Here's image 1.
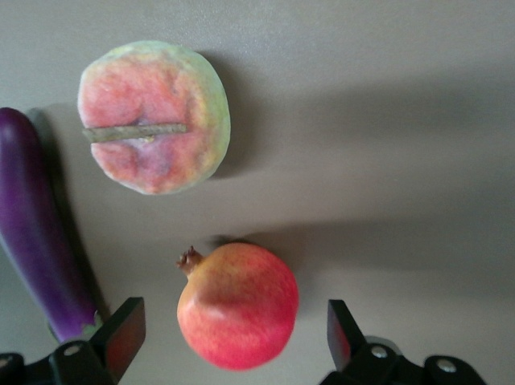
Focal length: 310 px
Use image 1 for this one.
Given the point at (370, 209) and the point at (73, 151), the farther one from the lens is the point at (73, 151).
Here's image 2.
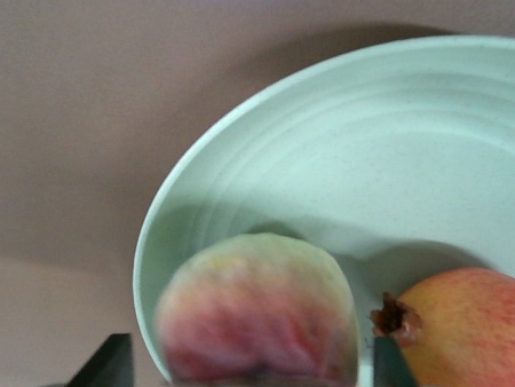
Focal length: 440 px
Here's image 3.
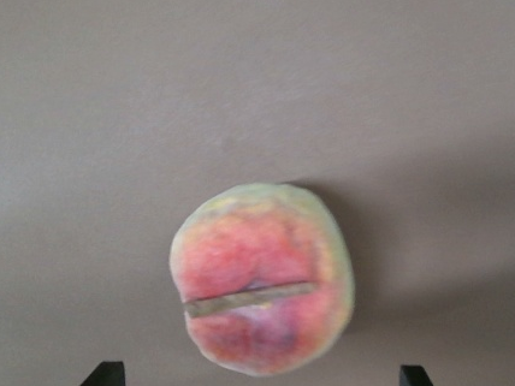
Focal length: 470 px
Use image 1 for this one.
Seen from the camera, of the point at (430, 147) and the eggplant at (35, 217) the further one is the eggplant at (35, 217).
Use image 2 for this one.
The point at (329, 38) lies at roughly 0.15 m from the camera.
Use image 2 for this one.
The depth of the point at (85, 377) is 0.13 m.
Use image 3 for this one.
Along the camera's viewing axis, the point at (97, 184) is 0.27 m out.
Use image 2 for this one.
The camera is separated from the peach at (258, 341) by 0.14 m.
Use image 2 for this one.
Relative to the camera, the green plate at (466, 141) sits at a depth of 0.16 m.
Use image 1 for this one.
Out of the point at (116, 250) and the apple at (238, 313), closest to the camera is the apple at (238, 313).
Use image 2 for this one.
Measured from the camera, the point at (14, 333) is 0.24 m away.
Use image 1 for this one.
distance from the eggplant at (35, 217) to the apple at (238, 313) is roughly 0.18 m
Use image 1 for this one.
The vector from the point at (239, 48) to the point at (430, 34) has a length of 0.10 m.
